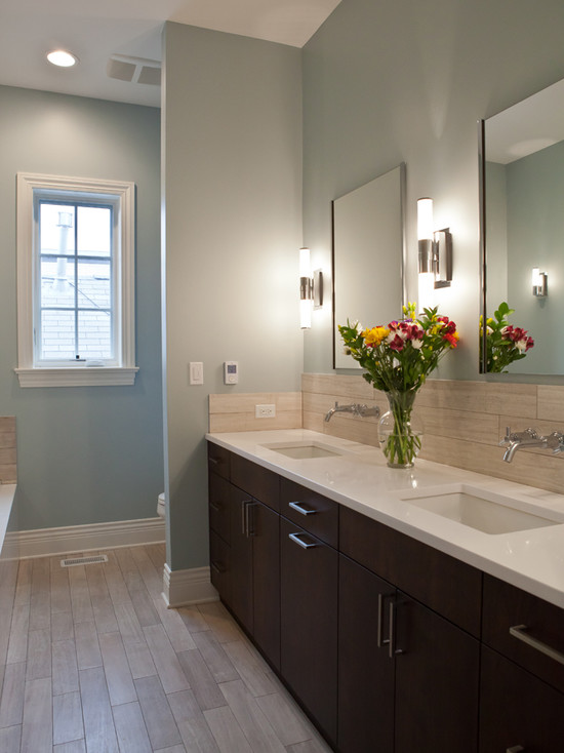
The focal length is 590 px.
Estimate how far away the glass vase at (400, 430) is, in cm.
202.1
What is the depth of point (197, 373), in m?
2.969
